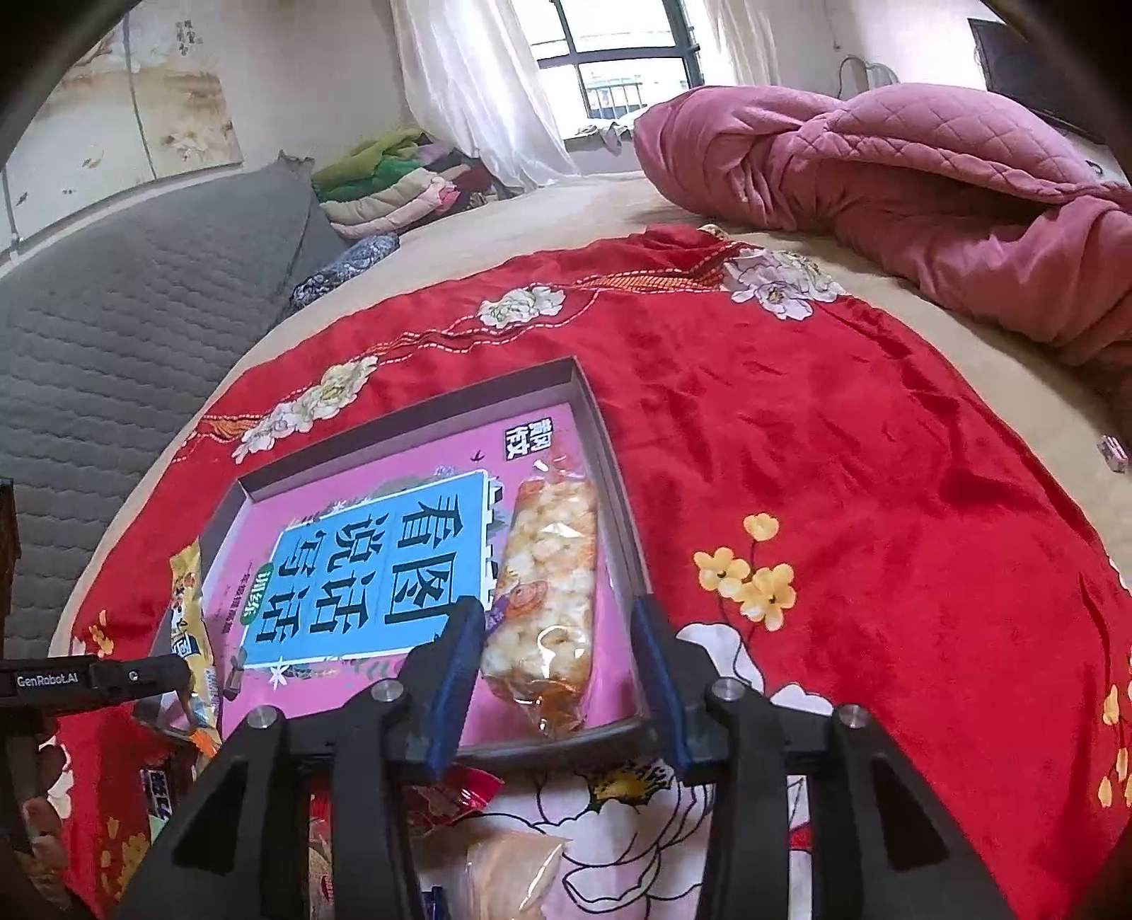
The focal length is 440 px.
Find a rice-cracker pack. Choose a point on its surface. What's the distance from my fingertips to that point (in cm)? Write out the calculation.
Where the fingertips would meet: at (564, 614), depth ≈ 12.9 cm
Rice-cracker pack: at (545, 595), depth ≈ 12.2 cm
Ahead = object depth − fingertip depth = 12.2 − 12.9 = -0.7 cm
Right of the fingertips ≈ -0.6 cm
Down from the fingertips ≈ -0.8 cm
Distance = √(ahead² + right² + down²) = √((-0.7)² + (-0.6)² + (-0.8)²) = 1.2 cm
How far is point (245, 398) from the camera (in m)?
0.511
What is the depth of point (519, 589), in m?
0.126
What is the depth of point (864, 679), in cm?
11.4
